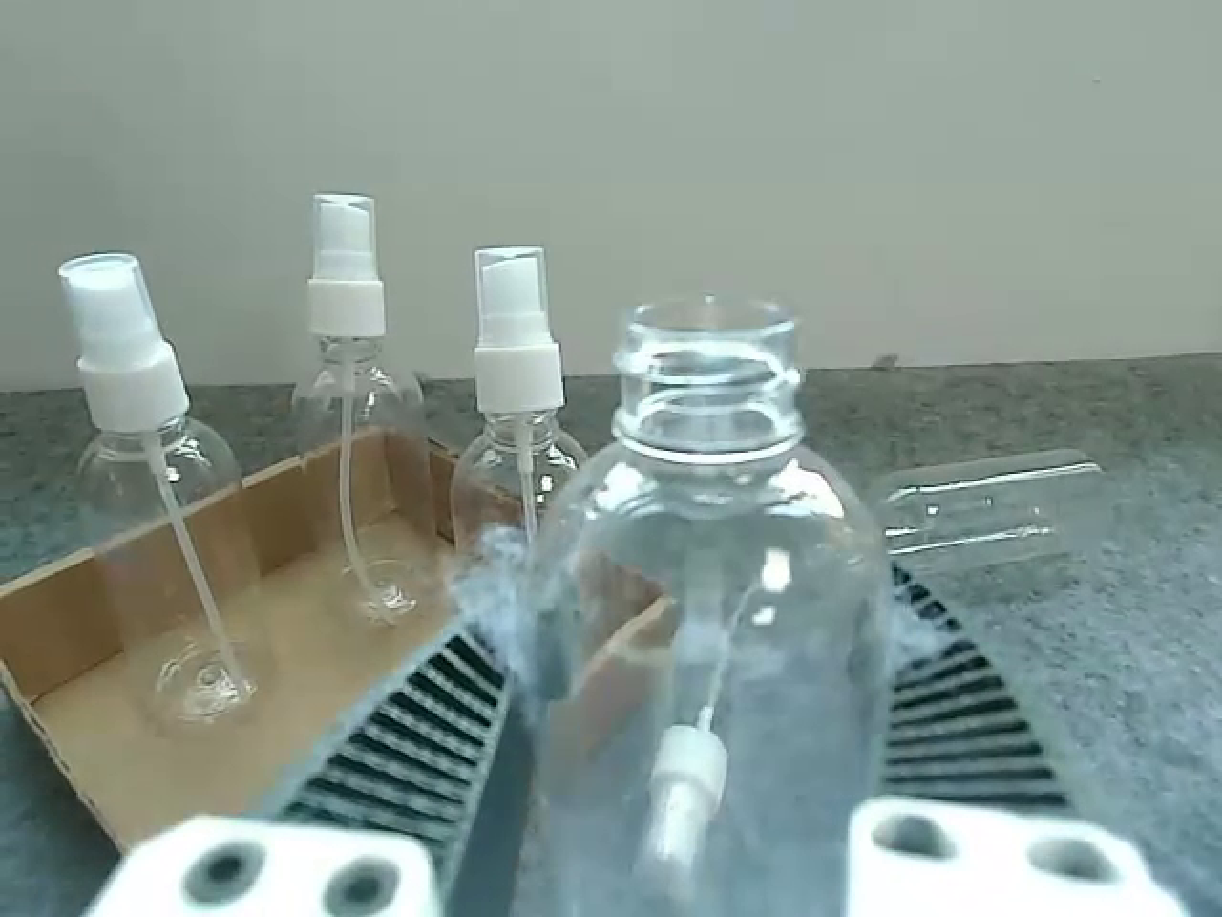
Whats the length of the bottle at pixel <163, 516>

approximately 14.4 centimetres

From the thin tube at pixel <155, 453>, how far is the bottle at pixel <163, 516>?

approximately 2.0 centimetres

